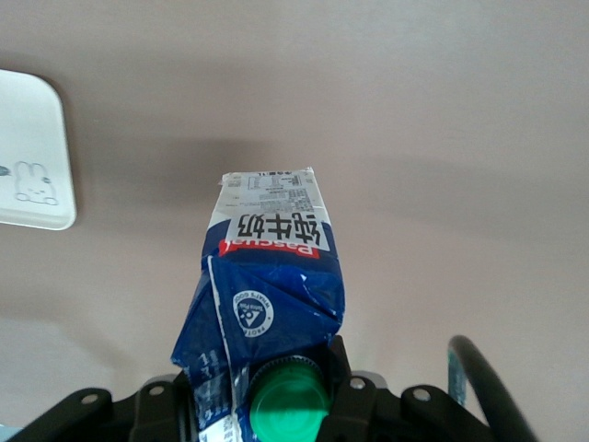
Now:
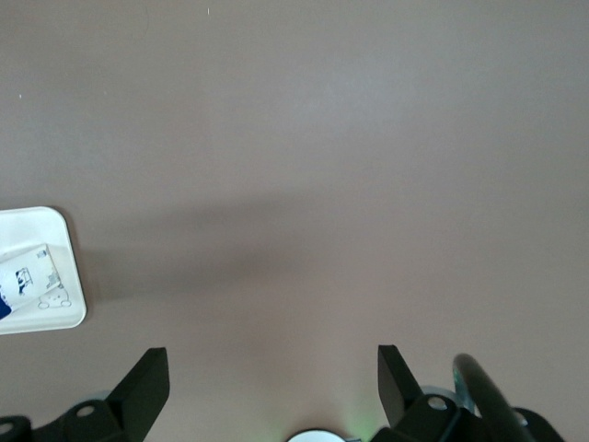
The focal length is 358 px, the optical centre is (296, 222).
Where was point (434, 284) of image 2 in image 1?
[469, 280]
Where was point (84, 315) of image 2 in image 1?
[72, 220]
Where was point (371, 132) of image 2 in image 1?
[477, 97]
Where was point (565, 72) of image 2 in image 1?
out of view
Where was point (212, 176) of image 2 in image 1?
[265, 96]
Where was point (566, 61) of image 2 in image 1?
out of view
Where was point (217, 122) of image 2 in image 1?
[292, 26]
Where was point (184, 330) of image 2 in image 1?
[187, 261]
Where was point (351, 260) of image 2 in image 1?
[394, 235]
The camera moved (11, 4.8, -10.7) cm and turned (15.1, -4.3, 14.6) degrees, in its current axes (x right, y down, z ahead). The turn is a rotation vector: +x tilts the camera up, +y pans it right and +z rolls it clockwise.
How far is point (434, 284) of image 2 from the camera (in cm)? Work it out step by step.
Match in image 1: (469, 280)
Lens distortion: small
Corrected for the turn = (469, 280) rotated by (-15.1, 4.3, -14.6) degrees = (539, 331)
Disparity in x = 539 - 434 = 105 px
Pixels from centre = 539 - 296 = 243 px
Depth = (focal length · move right - pixels from centre · move ahead) / disparity = (358 · 11 - 243 · (-10.7)) / 105 = (3938 - (-2600.1)) / 105 = 6538.1 / 105 = 62.3 cm
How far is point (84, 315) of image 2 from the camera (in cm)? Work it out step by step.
Match in image 1: (72, 220)
Lens distortion: small
Corrected for the turn = (72, 220) rotated by (-15.1, 4.3, -14.6) degrees = (116, 368)
Disparity in y = 368 - 315 = 53 px
Pixels from centre = 368 - 222 = 146 px
Depth = (focal length · move down - pixels from centre · move ahead) / disparity = (358 · 4.8 - 146 · (-10.7)) / 53 = (1718.4 - (-1562.2)) / 53 = 3280.6 / 53 = 61.9 cm
